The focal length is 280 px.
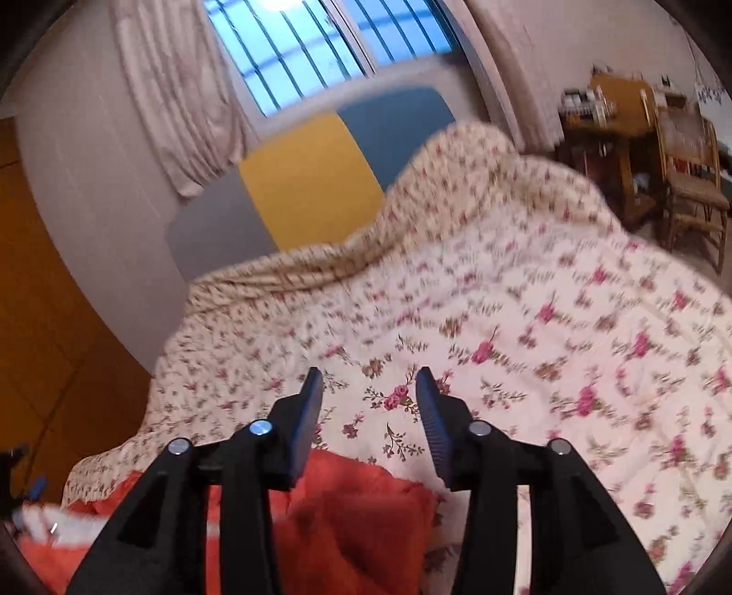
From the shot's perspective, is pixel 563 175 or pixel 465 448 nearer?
pixel 465 448

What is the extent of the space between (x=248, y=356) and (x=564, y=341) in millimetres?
564

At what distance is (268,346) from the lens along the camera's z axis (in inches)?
21.59

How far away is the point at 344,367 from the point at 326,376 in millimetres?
24

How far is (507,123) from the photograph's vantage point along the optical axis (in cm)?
90.4

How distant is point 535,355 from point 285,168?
87.4 centimetres

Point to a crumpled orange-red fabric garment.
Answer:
(361,517)

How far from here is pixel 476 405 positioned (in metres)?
0.228

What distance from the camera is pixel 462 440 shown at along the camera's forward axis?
0.071 meters

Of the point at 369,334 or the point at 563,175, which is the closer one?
the point at 369,334

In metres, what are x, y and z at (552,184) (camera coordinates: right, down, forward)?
(0.482, -0.317, 0.562)

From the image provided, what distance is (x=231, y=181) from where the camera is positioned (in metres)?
0.808

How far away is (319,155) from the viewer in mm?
815

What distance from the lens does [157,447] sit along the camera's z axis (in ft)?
1.118

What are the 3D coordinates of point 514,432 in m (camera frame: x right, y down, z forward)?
(0.120, 0.102, 0.190)

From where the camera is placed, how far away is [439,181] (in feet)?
2.784

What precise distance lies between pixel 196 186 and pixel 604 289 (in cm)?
127.7

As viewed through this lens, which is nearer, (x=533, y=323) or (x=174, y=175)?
(x=533, y=323)
